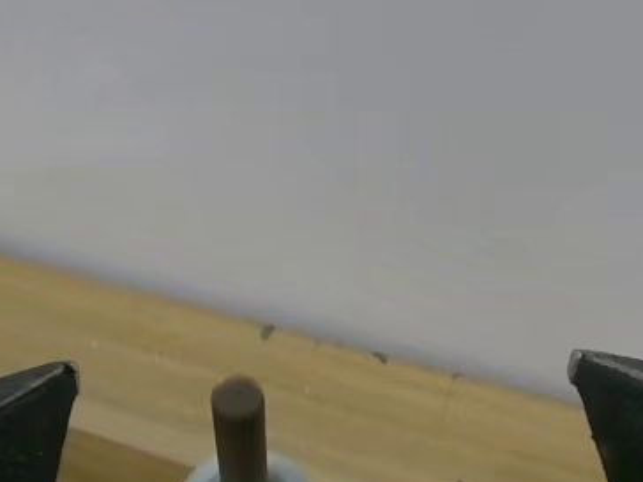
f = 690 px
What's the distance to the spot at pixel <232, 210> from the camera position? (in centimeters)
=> about 20.1 centimeters
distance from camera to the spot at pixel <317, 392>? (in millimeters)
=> about 191 millimeters
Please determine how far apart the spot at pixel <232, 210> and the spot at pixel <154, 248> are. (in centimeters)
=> about 3.5 centimeters
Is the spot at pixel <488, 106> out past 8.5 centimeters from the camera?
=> yes
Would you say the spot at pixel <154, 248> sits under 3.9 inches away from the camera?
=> no
